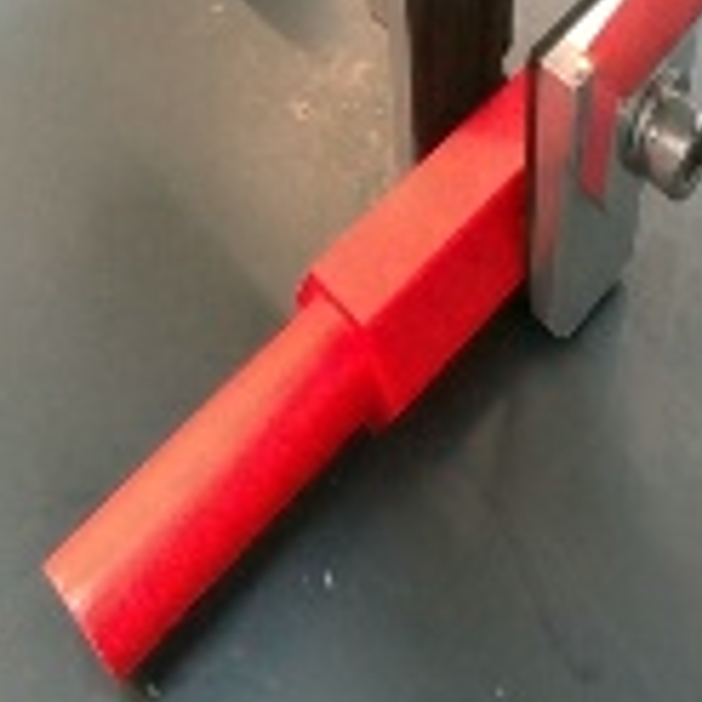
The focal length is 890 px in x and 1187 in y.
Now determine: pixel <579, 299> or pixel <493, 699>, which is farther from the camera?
pixel <579, 299>

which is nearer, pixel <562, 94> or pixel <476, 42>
pixel <562, 94>

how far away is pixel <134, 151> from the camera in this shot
approximately 6.7 inches

